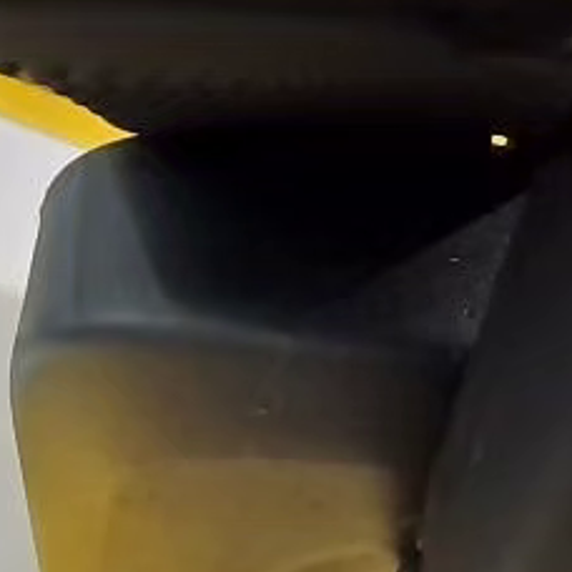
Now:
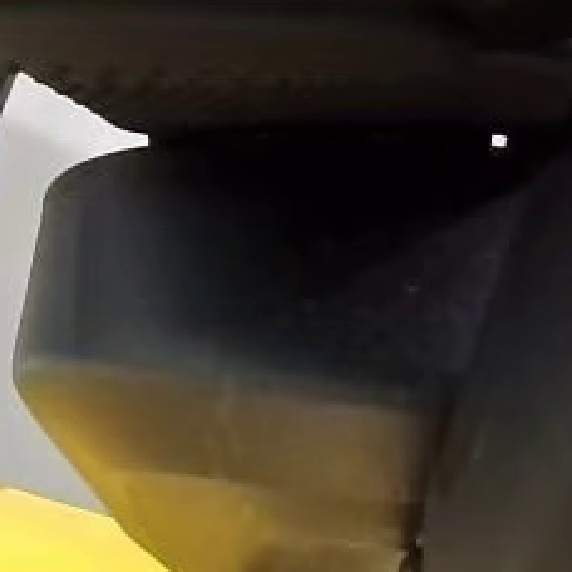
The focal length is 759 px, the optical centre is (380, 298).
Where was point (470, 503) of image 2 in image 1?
on the gripper
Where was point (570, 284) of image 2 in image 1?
on the gripper
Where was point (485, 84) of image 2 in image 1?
on the gripper
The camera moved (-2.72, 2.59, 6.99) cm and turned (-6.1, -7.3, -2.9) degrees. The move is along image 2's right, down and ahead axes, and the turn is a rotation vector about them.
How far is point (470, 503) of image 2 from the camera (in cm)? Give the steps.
Match in image 1: it moves with the camera, so can't triangulate
Depth ≈ 7.6 cm
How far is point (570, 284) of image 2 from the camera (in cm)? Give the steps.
Match in image 1: it moves with the camera, so can't triangulate
Depth ≈ 6.3 cm
